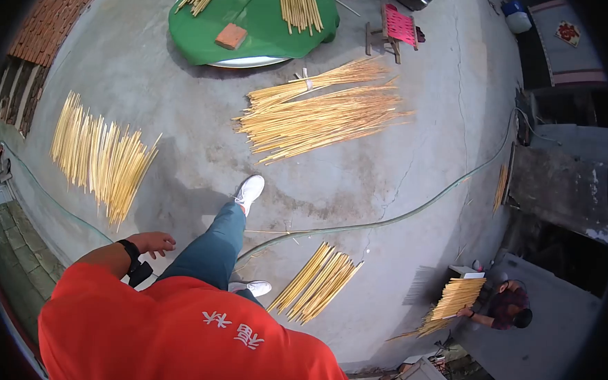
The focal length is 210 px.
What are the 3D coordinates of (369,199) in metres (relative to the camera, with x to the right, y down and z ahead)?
(0.384, 0.059, 1.214)

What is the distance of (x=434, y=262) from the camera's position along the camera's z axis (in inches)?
55.40

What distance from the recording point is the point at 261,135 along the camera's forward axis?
3.429 feet

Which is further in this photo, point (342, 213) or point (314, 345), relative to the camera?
point (342, 213)

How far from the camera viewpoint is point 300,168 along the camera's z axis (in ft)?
3.683

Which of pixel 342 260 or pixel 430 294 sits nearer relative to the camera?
pixel 342 260

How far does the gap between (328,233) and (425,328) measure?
158.5 cm

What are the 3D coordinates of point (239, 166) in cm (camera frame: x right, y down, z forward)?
(-33.2, -11.8, 105.8)

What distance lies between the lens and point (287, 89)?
1.004 metres

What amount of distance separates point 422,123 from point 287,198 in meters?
0.993

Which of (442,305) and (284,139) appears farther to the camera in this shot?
(442,305)

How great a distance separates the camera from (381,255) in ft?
4.227

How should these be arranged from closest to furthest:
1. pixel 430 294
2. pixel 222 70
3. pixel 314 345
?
1. pixel 314 345
2. pixel 222 70
3. pixel 430 294

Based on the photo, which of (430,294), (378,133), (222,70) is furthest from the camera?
(430,294)

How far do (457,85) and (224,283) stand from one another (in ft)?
6.485

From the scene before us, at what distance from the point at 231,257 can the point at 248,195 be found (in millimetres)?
478

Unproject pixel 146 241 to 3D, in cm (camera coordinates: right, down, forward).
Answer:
(-35.9, 11.9, 37.8)

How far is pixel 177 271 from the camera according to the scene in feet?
1.410

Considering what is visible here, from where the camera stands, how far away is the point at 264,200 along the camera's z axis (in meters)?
1.103

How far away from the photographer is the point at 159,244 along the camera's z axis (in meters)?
0.431

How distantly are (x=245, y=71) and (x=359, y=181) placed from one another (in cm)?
89.2

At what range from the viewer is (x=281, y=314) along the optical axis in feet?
3.985

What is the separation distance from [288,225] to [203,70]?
0.994 metres
